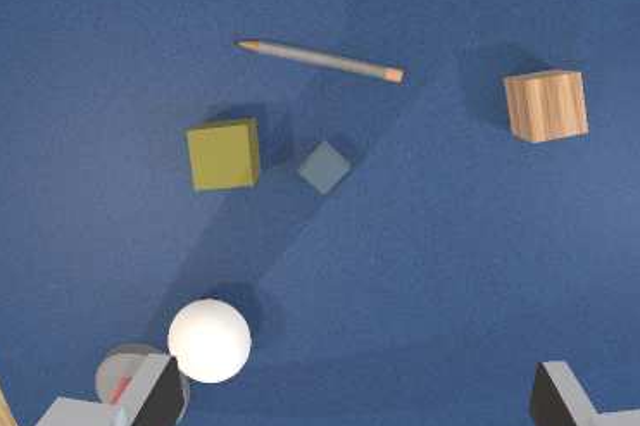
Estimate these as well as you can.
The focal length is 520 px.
> Forward gap along the approach axis between gripper tips and the pencil @ (323, 59)? Roughly is fine.
263 mm
> What's the approach-axis offset to the cube @ (225, 154) from the fingertips? Roughly is fine.
227 mm
> I'm trying to aim at the cube @ (225, 154) — tell me the sideways and up/down shift. Roughly is fine.
91 mm left / 23 mm up
